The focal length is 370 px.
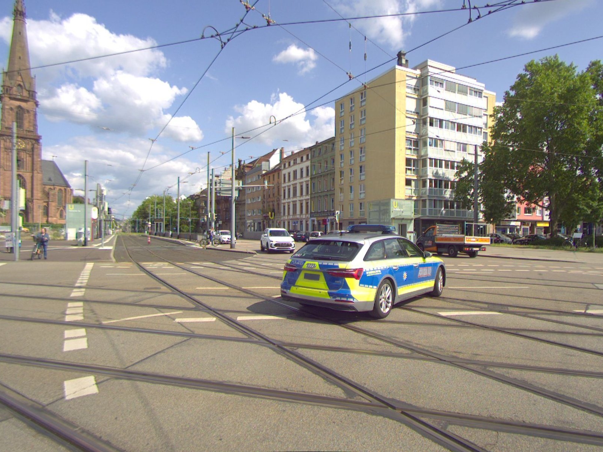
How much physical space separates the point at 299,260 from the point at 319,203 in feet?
203

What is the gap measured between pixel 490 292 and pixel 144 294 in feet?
26.8

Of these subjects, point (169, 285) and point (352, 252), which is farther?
point (169, 285)

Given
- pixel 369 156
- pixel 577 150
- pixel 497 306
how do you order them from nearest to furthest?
pixel 497 306 < pixel 577 150 < pixel 369 156

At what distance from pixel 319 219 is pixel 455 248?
47.6 meters

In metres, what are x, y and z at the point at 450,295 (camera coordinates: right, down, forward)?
(3.43, 1.55, 8.41)

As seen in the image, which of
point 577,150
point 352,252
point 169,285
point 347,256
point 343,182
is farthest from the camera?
point 343,182

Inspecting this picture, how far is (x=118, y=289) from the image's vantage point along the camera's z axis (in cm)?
899

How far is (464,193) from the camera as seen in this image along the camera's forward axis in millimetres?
42965

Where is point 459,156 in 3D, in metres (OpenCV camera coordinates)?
(22.93, -9.75, 53.04)

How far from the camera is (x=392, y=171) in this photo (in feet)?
162

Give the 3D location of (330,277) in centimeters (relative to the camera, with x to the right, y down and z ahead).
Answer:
(45, 77, 572)

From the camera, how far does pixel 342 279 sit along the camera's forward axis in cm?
578

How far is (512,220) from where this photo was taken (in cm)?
5985

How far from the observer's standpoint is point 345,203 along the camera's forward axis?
59870mm

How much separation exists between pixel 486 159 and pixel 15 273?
146ft

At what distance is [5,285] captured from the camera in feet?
31.5

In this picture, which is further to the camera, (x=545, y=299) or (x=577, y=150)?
(x=577, y=150)

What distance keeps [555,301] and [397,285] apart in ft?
12.3

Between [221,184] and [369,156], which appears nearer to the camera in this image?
[221,184]

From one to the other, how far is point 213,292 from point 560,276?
36.5 feet

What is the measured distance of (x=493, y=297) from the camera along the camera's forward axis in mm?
8119

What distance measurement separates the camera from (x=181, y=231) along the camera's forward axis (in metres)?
53.8
